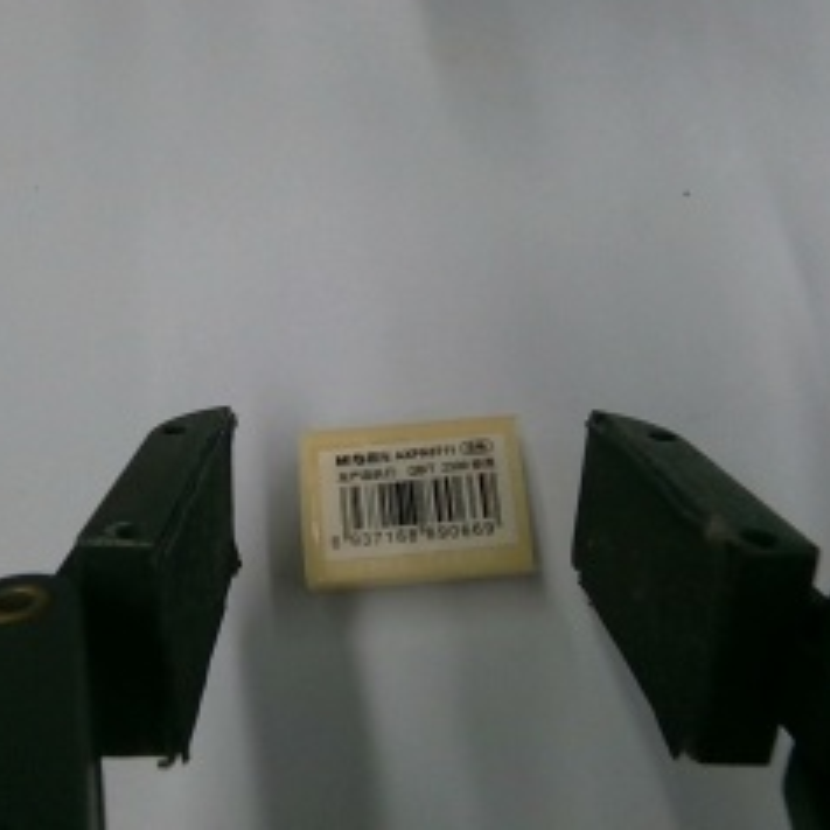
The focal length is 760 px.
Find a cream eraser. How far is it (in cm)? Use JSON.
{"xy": [411, 488], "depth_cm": 11.0}
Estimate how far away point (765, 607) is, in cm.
6.6
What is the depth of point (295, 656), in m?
0.117
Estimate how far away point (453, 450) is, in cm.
11.1
